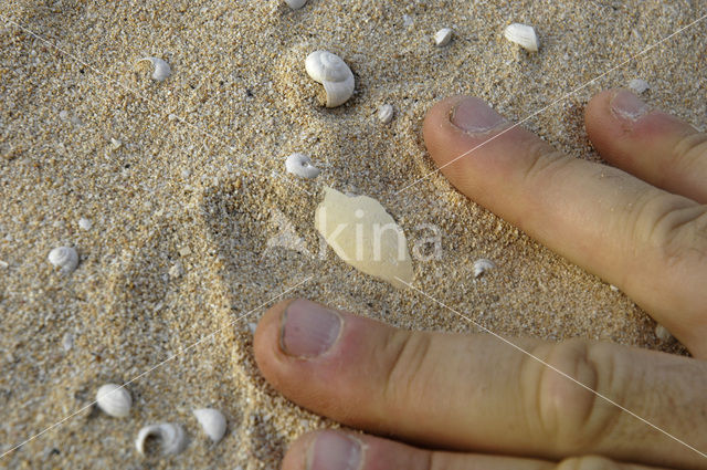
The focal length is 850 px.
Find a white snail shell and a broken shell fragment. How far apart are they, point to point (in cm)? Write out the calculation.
White snail shell: at (331, 76), depth ≈ 17.2 cm
Broken shell fragment: at (365, 237), depth ≈ 16.2 cm
Offset in the image plane ≈ 3.3 cm
Depth offset = 17.2 − 16.2 = 1.0 cm
Distance = √(offset in the image plane² + depth offset²) = √(3.3² + 1.0²) = 3.4 cm
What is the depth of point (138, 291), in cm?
14.8
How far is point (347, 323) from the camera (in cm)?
14.3
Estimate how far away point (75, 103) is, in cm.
16.9
